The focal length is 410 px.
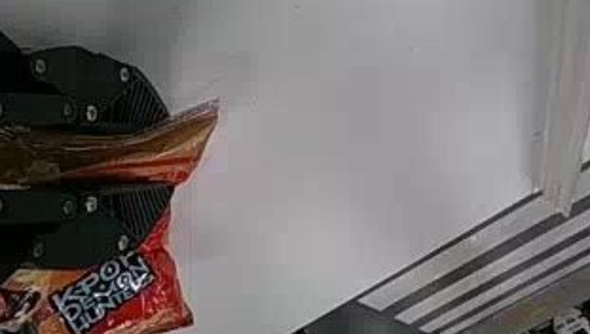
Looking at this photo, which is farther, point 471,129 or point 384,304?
point 384,304

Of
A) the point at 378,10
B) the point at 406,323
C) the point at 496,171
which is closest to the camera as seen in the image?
the point at 378,10

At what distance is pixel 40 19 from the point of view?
0.518 ft

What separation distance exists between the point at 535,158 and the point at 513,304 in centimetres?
612.1

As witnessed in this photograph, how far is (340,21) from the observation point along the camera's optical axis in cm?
20.8

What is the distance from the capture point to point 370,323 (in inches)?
144.57

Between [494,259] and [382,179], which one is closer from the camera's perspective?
[382,179]

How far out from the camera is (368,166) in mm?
320

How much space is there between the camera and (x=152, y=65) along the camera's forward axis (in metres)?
0.192

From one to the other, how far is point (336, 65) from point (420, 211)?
234 millimetres

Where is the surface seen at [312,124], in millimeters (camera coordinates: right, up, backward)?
(11, 27, -261)

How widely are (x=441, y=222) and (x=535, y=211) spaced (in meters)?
2.973

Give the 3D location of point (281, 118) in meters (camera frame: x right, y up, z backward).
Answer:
(-0.008, 0.029, -0.248)

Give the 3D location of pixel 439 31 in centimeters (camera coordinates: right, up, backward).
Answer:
(8.4, 7.9, -23.5)

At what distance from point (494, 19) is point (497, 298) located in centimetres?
544.4

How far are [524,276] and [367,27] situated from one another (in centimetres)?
503.1

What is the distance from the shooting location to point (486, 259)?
3.417m

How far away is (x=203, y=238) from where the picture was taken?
1.050 ft

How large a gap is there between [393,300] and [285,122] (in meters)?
3.444

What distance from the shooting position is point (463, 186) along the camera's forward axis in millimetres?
405

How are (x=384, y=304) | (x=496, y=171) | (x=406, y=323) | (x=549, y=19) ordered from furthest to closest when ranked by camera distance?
(x=406, y=323)
(x=384, y=304)
(x=496, y=171)
(x=549, y=19)

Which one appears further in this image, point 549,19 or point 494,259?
point 494,259

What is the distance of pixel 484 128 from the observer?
334 millimetres
